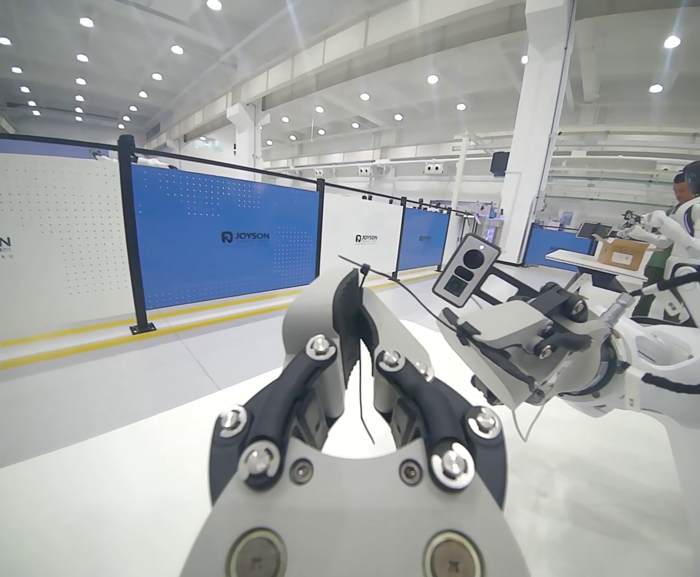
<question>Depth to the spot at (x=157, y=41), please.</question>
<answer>I'd say 369.0 cm.</answer>
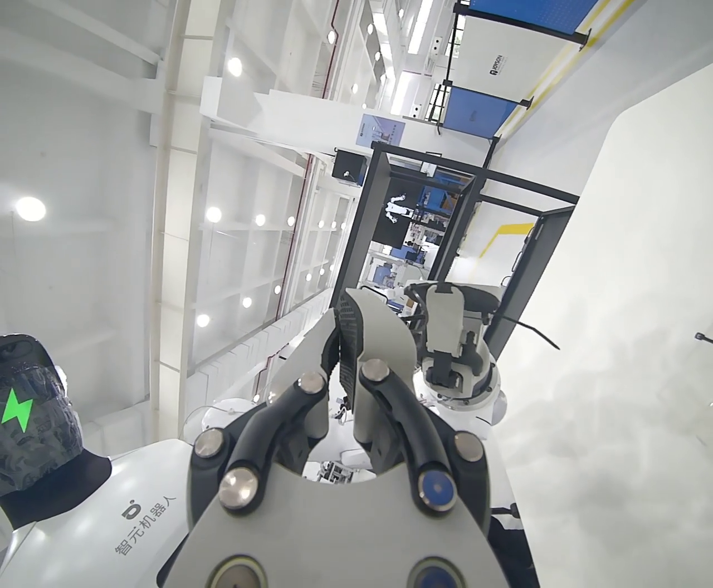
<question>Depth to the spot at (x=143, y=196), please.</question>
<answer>I'd say 265.0 cm.</answer>
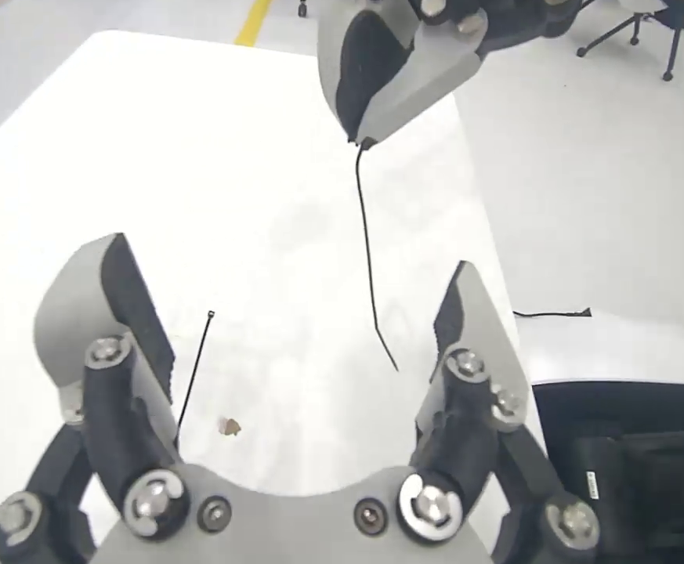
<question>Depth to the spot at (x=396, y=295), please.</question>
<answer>I'd say 36.2 cm.</answer>
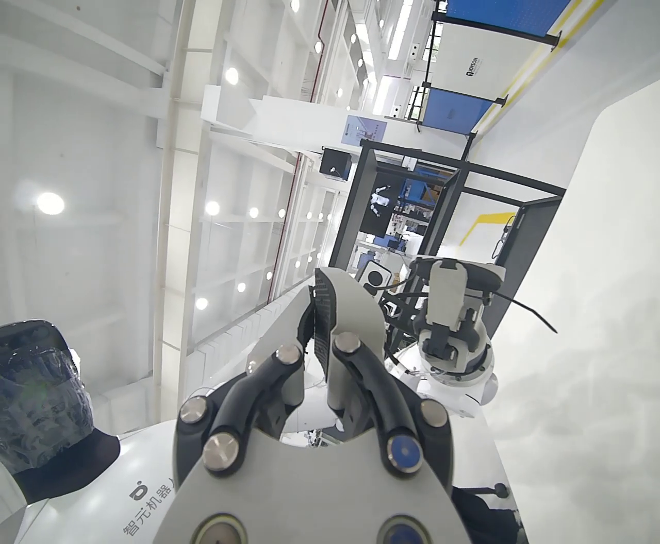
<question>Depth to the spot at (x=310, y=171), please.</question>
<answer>I'd say 485.4 cm.</answer>
